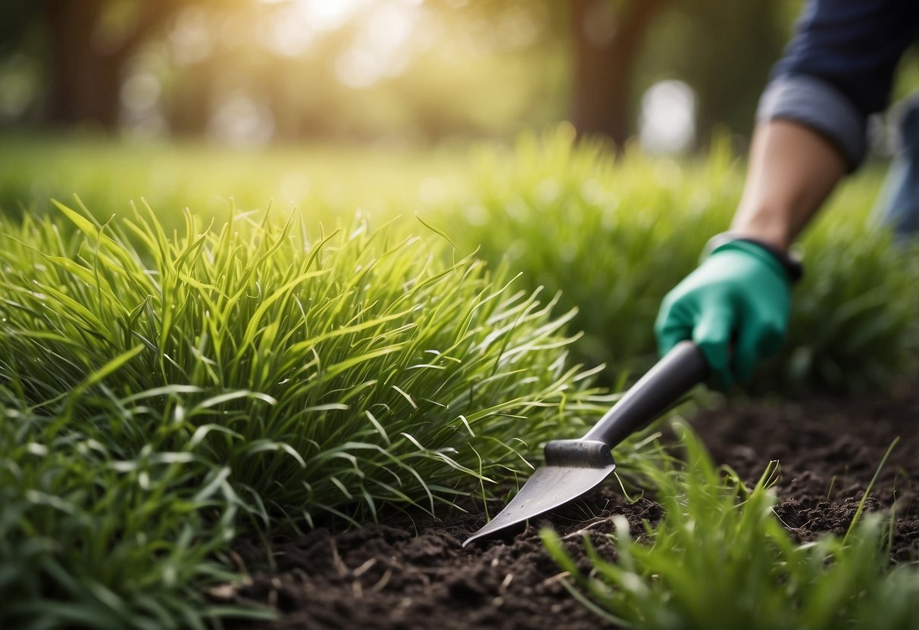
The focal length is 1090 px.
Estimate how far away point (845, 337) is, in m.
1.369
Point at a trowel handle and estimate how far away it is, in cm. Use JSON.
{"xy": [652, 394], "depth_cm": 86.6}
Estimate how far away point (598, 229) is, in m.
1.363
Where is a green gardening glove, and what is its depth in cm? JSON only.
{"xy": [729, 310], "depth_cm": 101.7}
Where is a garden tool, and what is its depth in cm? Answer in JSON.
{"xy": [599, 440], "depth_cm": 81.4}
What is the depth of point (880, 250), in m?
1.407
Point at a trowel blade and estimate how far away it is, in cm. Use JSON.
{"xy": [545, 494], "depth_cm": 78.9}
